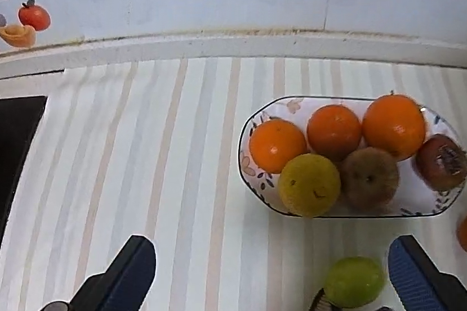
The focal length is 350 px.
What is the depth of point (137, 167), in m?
0.413
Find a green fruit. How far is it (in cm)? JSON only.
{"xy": [352, 280], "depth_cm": 29.5}
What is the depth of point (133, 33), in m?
0.474
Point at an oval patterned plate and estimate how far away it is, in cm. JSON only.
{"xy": [259, 181], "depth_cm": 38.2}
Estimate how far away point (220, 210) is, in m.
0.384
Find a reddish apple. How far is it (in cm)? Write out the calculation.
Pixel: (368, 178)
Opposite edges: (366, 148), (374, 210)
Size in pixels = √((374 - 366)² + (210 - 148)²) = 63 px
Real size ≈ 6.4 cm
Depth = focal length · real size / size in pixels = 350 · 6.4 / 63 = 35.6 cm
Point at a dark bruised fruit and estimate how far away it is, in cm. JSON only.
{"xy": [443, 161], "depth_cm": 33.8}
